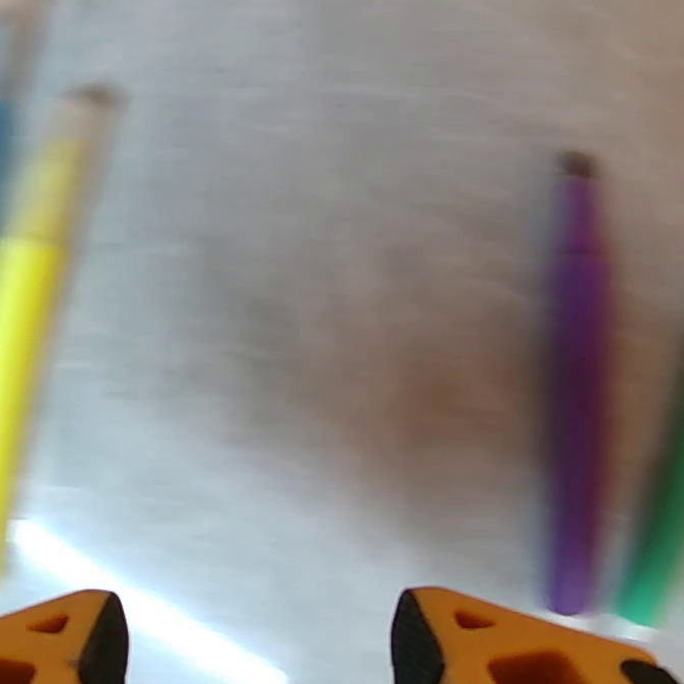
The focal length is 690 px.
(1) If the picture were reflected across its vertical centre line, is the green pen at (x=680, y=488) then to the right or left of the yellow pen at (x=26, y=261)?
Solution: left
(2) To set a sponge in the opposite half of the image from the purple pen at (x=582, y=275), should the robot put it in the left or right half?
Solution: left
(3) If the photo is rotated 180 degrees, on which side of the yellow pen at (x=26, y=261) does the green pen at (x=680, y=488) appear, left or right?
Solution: left
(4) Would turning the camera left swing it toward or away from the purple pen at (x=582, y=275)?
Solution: away from
